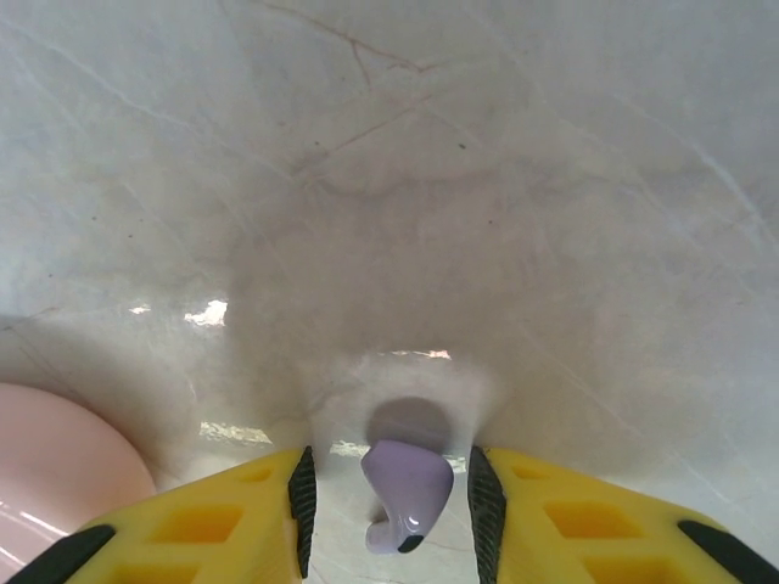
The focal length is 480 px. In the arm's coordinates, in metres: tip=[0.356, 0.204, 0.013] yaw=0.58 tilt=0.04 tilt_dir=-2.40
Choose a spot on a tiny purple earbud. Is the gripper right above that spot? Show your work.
Tiny purple earbud: pixel (412, 479)
Spot straight below the gripper: (391, 473)
Gap right in the picture ≈ 0.005 m
Gap up in the picture ≈ 0.005 m
Picture right, in the arm's axes = (cos(yaw), sin(yaw)) = (cos(0.58), sin(0.58)) = (0.836, 0.548)
Picture up, in the arm's axes = (-sin(yaw), cos(yaw)) = (-0.548, 0.836)
Move = gap right * picture right + gap up * picture up = 0.005 * (0.836, 0.548) + 0.005 * (-0.548, 0.836) = (0.001, 0.007) m
New position = tip + move = (0.356, 0.204) + (0.001, 0.007) = (0.357, 0.211) m
Length of the move = sqrt(0.001^2 + 0.007^2) = 0.007 m
Lined up (within 0.02 m)? 0.007 < 0.02, so yes
